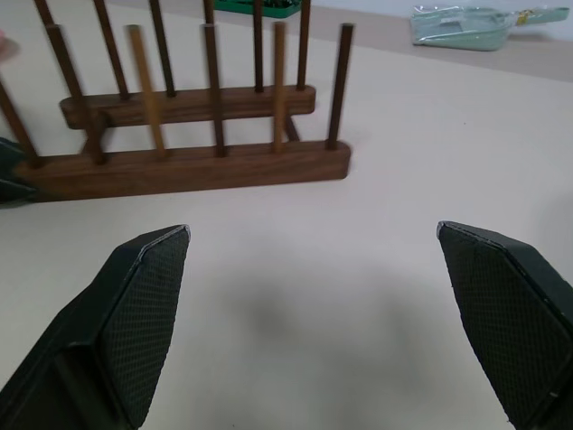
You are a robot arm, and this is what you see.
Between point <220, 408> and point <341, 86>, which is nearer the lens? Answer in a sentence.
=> Between point <341, 86> and point <220, 408>, the one more in the foreground is point <220, 408>.
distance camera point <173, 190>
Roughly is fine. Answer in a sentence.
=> The estimated depth of point <173, 190> from the camera is 228 millimetres.
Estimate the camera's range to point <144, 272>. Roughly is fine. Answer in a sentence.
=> From the viewpoint of this photo, point <144, 272> is 72 millimetres away.
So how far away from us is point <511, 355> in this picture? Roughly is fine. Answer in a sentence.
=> Along the camera's viewing axis, point <511, 355> is 71 millimetres out.
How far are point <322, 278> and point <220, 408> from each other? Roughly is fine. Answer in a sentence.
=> In the real scene, point <322, 278> and point <220, 408> are separated by 72 millimetres, point to point.
